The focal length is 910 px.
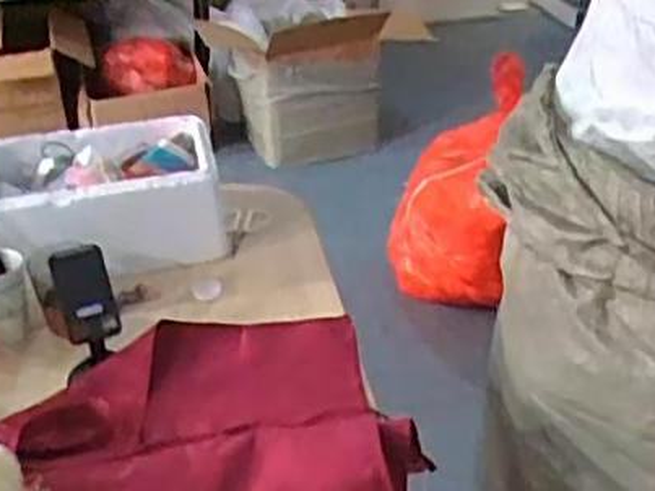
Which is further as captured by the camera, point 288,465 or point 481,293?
point 481,293

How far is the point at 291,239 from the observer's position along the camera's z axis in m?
1.403

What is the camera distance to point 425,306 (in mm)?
2462

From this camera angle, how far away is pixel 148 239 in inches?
52.82

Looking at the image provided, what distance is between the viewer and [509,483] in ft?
4.295

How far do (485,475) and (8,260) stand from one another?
0.778 m

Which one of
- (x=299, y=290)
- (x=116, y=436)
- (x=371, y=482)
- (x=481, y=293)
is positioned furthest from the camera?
(x=481, y=293)

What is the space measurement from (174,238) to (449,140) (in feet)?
4.184

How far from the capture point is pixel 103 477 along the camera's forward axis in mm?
926

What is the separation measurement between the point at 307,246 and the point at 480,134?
45.32 inches

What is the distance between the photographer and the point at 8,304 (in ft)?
3.910

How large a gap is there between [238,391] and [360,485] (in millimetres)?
208

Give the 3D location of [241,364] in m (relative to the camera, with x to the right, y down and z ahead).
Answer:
(-0.104, 0.144, 1.096)

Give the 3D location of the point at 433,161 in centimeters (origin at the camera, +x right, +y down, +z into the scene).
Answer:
(28.2, -22.3, 243.4)

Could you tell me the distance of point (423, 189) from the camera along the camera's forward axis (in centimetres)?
246.1

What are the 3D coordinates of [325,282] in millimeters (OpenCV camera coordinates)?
(-2, 53, 1319)

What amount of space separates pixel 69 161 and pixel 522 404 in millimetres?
749

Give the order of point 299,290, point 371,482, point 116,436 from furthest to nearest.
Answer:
point 299,290, point 116,436, point 371,482

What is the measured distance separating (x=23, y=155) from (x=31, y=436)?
0.582 metres

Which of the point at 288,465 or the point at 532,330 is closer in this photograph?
the point at 288,465

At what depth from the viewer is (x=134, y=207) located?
4.258 feet

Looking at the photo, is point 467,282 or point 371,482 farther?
point 467,282

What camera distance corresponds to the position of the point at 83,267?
111.2cm
